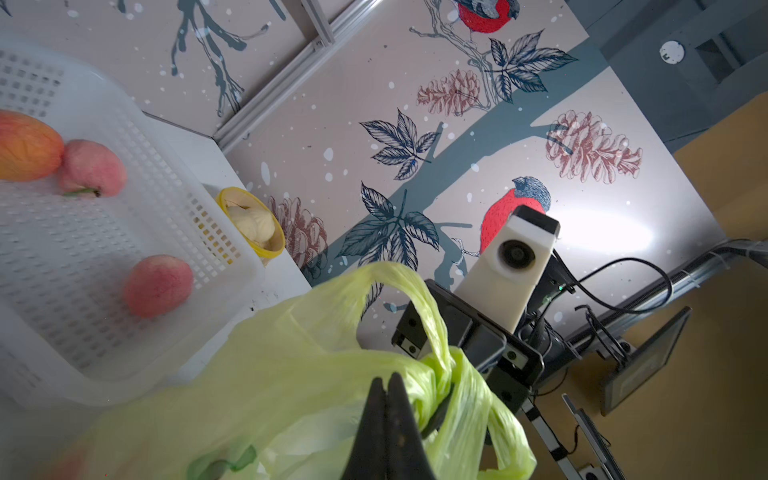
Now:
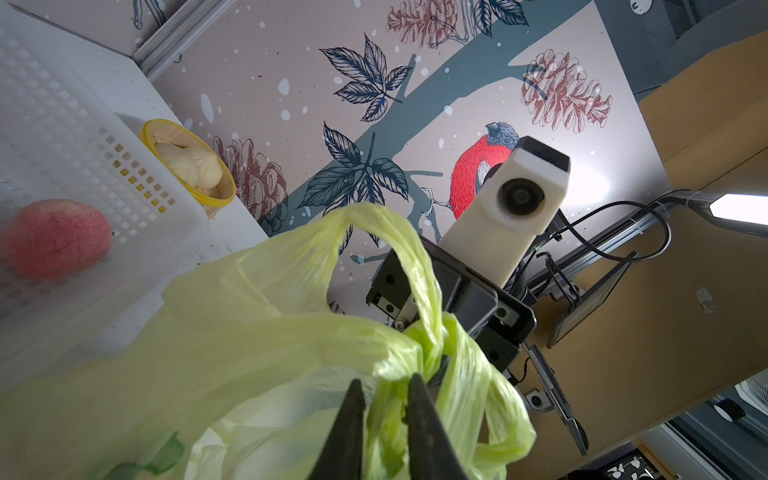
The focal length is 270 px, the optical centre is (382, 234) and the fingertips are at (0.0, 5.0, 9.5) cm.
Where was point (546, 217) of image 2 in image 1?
[538, 271]
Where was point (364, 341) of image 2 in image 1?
[387, 369]
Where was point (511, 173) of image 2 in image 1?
[506, 235]
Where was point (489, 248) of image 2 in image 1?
[496, 296]
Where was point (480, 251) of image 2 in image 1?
[489, 299]
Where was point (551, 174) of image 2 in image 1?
[538, 237]
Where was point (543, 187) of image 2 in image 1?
[532, 246]
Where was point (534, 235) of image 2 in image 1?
[532, 286]
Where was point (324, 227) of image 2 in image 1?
[354, 279]
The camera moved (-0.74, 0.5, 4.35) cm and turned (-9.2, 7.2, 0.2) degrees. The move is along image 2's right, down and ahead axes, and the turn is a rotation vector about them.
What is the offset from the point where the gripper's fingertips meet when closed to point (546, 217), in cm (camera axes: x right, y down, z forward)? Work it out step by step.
Same point in image 1: (538, 271)
Lens distortion: small
Corrected for the turn = (538, 271) rotated by (9.2, -7.2, -0.2) degrees = (495, 226)
Parallax in x = 495 - 546 = -51 px
Pixels from centre = 495 - 382 = 113 px
Depth = (focal length * move right - pixels from centre * move ahead) / parallax = (270 * (-0.74) - 113 * 4.35) / (-51) = (-199.8 - 491.55) / (-51) = -691.35 / (-51) = 13.6 cm
Right of the camera = (x - centre x) * depth / focal length = (546 - 382) * 13.6 / 270 = 8.3 cm
Down from the camera = (y - centre y) * depth / focal length = (217 - 234) * 13.6 / 270 = -0.9 cm
From the fingertips = (right, down, depth) - fingertips = (8.3, -0.9, 13.6) - (0.0, 5.0, 9.5) = (8.3, -5.9, 4.1) cm
Would closing now pinch that exact spot? no
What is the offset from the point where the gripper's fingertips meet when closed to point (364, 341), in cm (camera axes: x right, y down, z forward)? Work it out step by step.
Same point in image 1: (387, 369)
Lens distortion: small, but non-square pixels can throw off triangulation
Estimated depth ≈ 9.1 cm
Right of the camera ≈ -0.6 cm
Down from the camera ≈ 3.4 cm
From the fingertips = (right, down, depth) - fingertips = (-0.6, 3.4, 9.1) - (0.0, 5.0, 9.5) = (-0.6, -1.6, -0.4) cm
Would closing now pinch that exact spot? maybe
